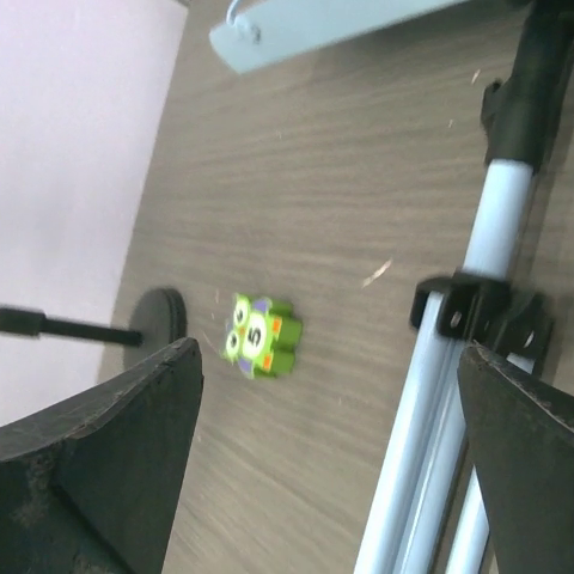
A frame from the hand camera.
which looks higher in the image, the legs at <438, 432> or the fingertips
The fingertips
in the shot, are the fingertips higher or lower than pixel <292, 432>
Higher
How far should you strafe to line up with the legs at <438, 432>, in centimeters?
5 centimeters to the right
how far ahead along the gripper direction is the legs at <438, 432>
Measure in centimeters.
About 2 centimeters
